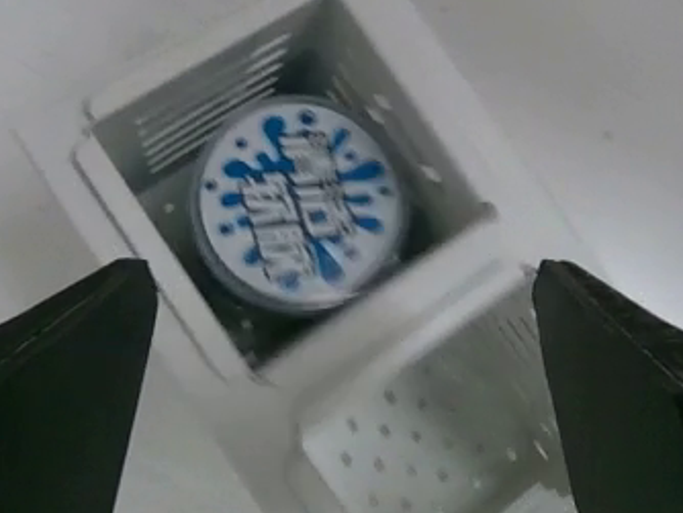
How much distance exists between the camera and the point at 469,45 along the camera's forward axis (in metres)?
0.35

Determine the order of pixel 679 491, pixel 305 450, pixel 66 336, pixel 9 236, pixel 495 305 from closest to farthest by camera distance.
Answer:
pixel 679 491 → pixel 66 336 → pixel 305 450 → pixel 495 305 → pixel 9 236

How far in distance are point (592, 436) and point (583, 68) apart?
0.28 metres

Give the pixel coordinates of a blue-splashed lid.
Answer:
(299, 201)

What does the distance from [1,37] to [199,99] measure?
0.520 feet

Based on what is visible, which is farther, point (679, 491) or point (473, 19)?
point (473, 19)

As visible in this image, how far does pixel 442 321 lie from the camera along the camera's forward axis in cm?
20.3

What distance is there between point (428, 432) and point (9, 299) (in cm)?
17.0

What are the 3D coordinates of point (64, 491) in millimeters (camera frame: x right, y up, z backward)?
(-38, -32, -113)

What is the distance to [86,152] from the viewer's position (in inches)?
7.85

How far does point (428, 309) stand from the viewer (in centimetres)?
20.5

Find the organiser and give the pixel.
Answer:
[154, 127]

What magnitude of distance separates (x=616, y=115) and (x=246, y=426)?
0.803ft

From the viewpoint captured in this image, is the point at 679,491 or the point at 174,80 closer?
the point at 679,491

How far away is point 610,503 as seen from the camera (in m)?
0.11

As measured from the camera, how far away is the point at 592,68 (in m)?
0.36

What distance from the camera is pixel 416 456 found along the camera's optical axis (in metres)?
0.31

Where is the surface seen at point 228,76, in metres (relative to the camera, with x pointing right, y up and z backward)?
(-0.031, 0.050, -0.219)

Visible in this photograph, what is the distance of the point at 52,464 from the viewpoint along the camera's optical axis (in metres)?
0.11
